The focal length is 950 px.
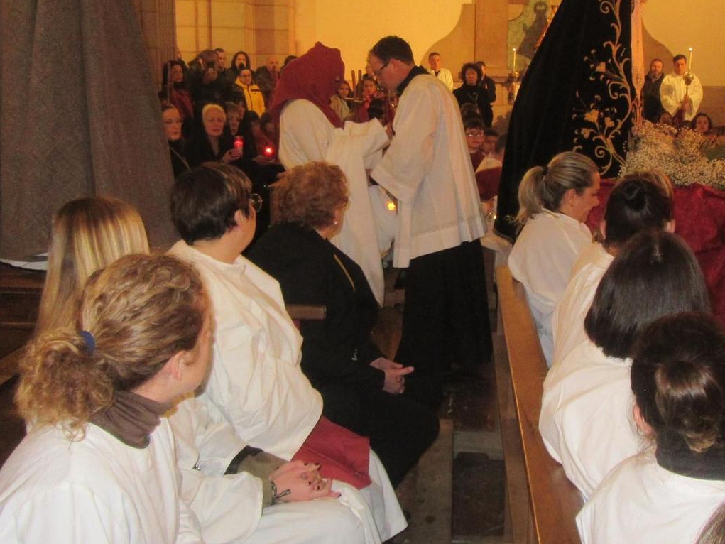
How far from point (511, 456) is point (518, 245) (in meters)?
1.10

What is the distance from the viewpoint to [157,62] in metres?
7.20

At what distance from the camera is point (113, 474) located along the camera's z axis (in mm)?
1756

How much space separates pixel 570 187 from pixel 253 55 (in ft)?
32.3

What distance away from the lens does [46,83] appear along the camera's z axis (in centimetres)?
275

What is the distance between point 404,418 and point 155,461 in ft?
5.06

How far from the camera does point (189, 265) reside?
1.95 meters

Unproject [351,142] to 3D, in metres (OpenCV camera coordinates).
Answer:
(-0.05, -0.68, 5.03)

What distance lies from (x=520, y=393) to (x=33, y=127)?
5.03 feet

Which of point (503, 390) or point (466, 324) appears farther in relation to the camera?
point (466, 324)

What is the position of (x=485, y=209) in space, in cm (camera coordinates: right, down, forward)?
(72, -36, 550)

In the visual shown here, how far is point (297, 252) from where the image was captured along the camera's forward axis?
3444 millimetres

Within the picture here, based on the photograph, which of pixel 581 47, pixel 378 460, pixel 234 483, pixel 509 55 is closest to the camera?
pixel 234 483

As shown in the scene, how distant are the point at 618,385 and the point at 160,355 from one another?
986 millimetres

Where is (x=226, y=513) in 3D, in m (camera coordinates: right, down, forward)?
(-0.33, 0.59, 2.39)

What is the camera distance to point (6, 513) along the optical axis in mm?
1711

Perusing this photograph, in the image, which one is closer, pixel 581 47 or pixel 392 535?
pixel 392 535

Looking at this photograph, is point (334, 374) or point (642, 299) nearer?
point (642, 299)

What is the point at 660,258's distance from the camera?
2155 millimetres

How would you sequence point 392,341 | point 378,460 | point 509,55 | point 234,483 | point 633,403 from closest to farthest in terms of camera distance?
1. point 633,403
2. point 234,483
3. point 378,460
4. point 392,341
5. point 509,55

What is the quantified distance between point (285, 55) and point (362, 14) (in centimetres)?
190

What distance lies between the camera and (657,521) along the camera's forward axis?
1.52 metres

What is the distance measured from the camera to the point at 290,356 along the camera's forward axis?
2.78 meters
